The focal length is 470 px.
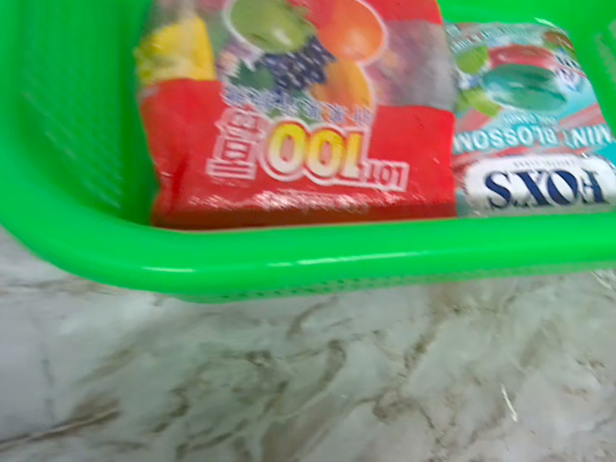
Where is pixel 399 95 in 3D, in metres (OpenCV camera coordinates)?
(0.041, -0.054, 0.215)

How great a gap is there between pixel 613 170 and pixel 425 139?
123 millimetres

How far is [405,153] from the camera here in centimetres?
20.4

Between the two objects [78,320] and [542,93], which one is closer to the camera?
[78,320]

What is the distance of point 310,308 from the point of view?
226mm

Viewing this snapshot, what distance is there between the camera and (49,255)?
0.125 meters

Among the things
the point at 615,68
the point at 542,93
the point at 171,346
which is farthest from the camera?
the point at 615,68

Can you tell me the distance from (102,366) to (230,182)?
89mm

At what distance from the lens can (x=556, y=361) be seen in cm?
23.1

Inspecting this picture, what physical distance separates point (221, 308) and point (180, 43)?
10.4 centimetres

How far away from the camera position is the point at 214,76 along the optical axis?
0.673 feet

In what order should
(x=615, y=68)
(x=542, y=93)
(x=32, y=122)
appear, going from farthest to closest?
(x=615, y=68)
(x=542, y=93)
(x=32, y=122)

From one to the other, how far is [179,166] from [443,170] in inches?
4.25

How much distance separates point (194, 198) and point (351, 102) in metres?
0.075

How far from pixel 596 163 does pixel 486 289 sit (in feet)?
0.285

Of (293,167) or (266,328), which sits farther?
(266,328)

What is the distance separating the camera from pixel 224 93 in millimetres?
202

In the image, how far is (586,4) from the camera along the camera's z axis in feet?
1.091

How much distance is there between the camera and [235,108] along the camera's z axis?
0.200m

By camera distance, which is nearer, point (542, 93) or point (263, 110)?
point (263, 110)

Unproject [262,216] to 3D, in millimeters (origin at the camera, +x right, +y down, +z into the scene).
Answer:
(-17, -4, 189)

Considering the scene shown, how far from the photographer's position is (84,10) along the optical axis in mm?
223

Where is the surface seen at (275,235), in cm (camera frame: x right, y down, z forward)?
(-0.8, 0.2, 13.3)
